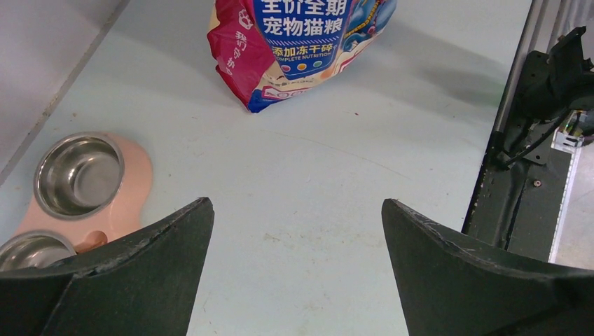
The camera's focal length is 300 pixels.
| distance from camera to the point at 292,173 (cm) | 48.5 |
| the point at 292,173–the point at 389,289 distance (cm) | 22.7 |
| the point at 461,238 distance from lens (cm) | 9.4 |
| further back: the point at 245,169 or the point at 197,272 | point at 245,169 |
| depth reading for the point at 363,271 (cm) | 44.5 |
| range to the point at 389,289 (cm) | 43.8 |
